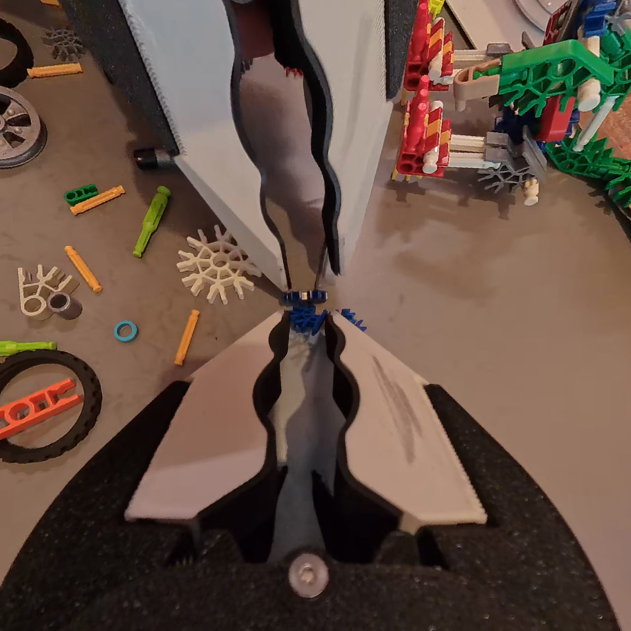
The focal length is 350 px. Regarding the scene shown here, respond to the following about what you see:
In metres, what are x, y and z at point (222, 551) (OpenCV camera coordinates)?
(-0.015, 0.039, 0.053)

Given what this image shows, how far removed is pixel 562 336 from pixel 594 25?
121 millimetres

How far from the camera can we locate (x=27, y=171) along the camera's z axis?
0.176m

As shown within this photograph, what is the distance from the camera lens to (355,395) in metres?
0.092

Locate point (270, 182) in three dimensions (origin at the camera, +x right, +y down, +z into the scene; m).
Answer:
(-0.024, -0.067, 0.189)

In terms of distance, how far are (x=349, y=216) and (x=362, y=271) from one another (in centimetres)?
4.6

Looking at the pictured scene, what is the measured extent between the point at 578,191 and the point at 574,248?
0.127 feet

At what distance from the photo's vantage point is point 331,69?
0.363 ft

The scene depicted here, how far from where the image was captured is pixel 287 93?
0.212 meters

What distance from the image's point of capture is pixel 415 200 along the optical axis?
0.196 meters

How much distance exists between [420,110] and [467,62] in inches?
3.08

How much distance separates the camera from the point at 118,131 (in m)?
0.190

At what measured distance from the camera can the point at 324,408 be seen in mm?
149

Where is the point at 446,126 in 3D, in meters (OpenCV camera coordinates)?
(0.060, -0.084, 0.171)

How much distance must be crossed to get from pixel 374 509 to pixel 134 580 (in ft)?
0.141

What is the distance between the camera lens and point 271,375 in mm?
100

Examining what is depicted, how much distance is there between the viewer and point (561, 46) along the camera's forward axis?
0.125 meters

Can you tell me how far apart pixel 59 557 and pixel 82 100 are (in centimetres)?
22.2
